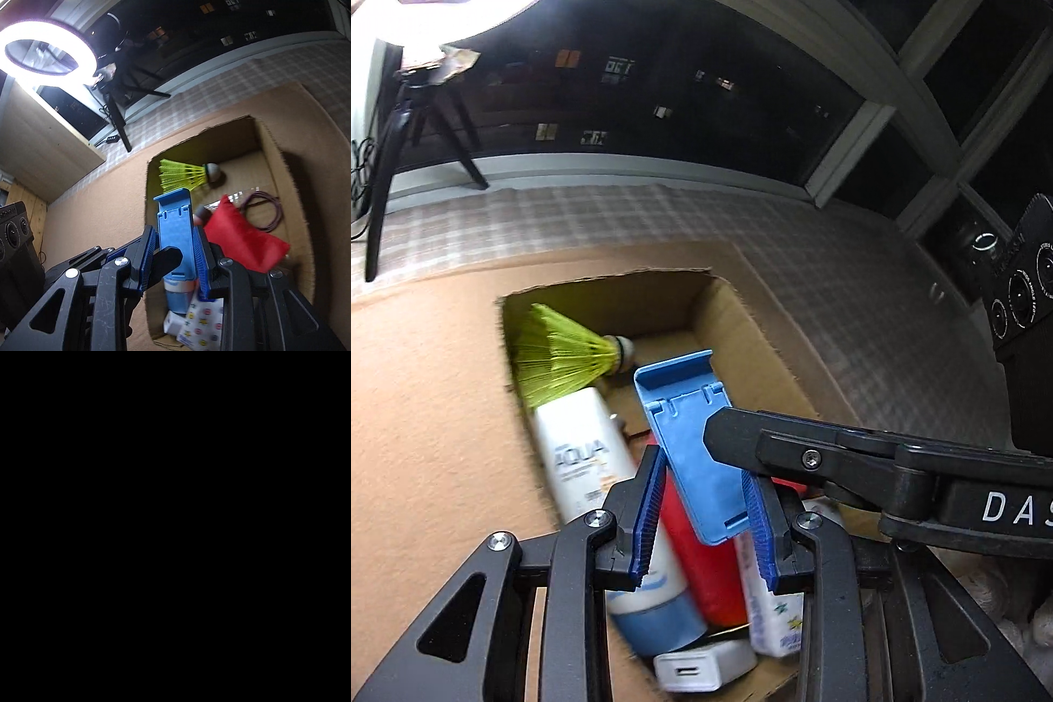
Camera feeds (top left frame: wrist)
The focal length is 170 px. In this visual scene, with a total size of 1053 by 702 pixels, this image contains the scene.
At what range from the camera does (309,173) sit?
158mm

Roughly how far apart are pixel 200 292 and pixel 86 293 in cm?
8.9

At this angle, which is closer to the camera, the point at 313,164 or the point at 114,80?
the point at 313,164

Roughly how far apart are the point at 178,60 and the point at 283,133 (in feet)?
1.099

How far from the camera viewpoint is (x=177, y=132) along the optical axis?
1.087 feet

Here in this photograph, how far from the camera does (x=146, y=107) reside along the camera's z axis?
46.3 centimetres

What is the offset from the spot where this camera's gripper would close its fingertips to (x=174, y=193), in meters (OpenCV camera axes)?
(0.000, -0.030, 0.010)

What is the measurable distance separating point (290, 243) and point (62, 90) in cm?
61.3

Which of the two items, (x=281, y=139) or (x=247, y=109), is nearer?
(x=281, y=139)

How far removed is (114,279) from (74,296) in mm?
21

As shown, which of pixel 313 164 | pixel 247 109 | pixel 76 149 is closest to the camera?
pixel 313 164

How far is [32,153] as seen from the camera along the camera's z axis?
17.22 inches

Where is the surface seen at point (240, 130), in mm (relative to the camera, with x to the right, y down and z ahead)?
(79, -56, 189)

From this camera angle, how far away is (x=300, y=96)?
7.88 inches

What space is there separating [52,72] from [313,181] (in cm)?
53.9

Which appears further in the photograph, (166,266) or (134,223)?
(134,223)

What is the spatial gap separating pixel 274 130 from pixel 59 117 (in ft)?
1.634

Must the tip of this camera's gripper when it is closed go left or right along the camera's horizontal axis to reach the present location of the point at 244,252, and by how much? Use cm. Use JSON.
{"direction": "right", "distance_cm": 6.1}

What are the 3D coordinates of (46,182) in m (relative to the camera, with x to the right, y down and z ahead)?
(-0.561, 0.019, 0.567)

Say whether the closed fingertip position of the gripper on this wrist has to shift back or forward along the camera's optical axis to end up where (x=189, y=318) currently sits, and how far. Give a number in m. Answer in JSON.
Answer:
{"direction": "back", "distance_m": 0.029}

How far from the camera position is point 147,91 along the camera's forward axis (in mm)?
387

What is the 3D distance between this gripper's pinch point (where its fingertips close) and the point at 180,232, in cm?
0.5

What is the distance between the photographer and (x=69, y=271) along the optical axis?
60mm

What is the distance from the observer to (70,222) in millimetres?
462

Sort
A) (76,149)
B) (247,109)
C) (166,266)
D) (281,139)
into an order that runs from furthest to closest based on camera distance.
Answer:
(76,149) > (247,109) > (281,139) > (166,266)

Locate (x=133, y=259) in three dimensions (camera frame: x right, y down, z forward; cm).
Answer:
(-2.3, 4.4, 7.9)

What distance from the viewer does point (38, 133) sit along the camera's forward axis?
37.7 cm
